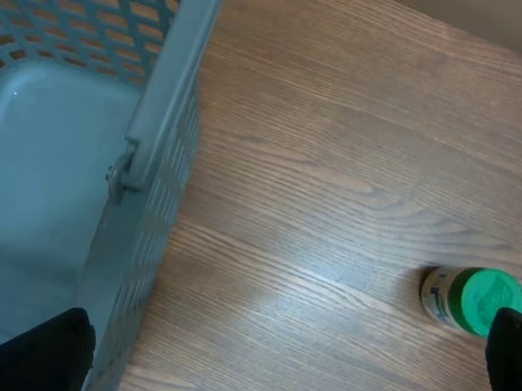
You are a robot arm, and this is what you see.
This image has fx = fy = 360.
Lateral offset direction of the basket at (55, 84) relative to the TCP: left or right? Answer in JSON. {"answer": "left"}
what's the side-to-side gap from the fingers to the green-lidded jar
Use centimetres. Answer in JSON. Count right as positive. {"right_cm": 15.7}
Distance the end effector must still advance to come level with the green-lidded jar, in centimetres? Answer in JSON. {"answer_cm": 15.9}
